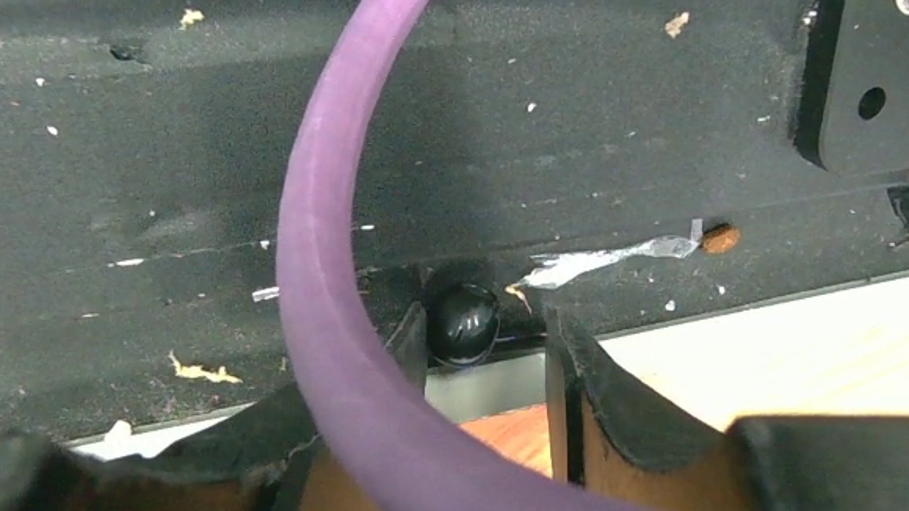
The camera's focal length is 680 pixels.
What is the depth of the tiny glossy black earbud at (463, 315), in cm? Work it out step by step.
Physical size ≈ 1.8 cm
Edge pixels: (463, 284), (463, 366)
Apparent size = 366 - 284 = 82 px
Depth = focal length × physical size / apparent size = 680 × 1.8 / 82 = 14.9 cm
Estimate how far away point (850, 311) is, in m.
0.174
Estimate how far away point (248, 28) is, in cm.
9.6
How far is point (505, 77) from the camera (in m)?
0.110
